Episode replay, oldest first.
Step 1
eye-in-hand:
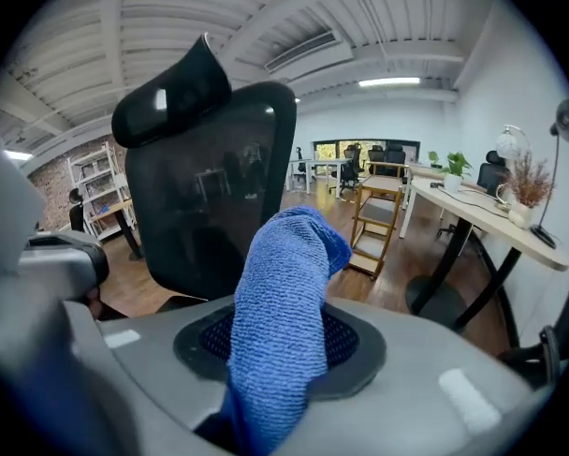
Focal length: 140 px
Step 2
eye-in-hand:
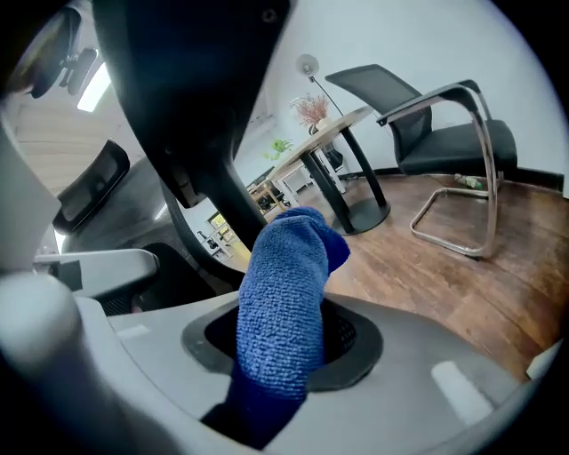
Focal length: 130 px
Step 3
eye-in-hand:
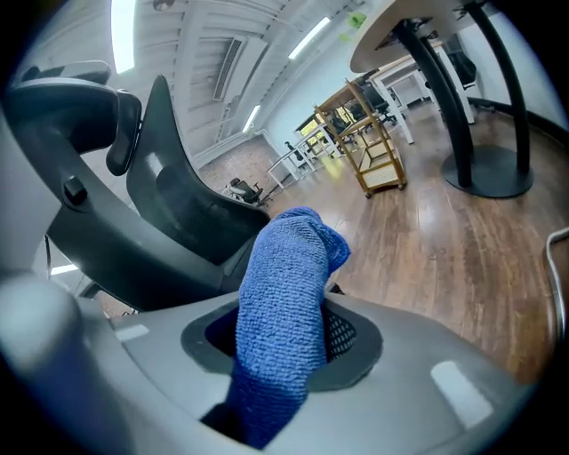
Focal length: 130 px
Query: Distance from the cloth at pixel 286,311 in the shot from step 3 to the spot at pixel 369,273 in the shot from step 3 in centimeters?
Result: 60.6 cm
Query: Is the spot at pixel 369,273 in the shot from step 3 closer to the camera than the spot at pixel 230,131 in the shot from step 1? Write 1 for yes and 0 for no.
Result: 0
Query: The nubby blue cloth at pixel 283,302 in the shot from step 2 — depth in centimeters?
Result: 5.7 cm
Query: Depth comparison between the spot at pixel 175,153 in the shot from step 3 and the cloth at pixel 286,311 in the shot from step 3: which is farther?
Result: the spot at pixel 175,153 in the shot from step 3
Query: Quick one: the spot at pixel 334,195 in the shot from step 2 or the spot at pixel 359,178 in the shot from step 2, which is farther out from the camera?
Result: the spot at pixel 359,178 in the shot from step 2
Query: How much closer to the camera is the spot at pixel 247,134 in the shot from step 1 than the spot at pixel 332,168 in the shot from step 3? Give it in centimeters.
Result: 192.9 cm
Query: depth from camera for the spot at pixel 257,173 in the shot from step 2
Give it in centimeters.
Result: 463.6 cm
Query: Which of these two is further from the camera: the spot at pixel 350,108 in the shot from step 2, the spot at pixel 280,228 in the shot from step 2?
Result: the spot at pixel 350,108 in the shot from step 2
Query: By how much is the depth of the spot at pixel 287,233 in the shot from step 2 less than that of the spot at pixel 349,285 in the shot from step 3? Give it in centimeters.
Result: 44.2 cm
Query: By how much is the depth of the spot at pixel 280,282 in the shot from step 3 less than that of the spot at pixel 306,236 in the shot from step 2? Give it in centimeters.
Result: 2.5 cm
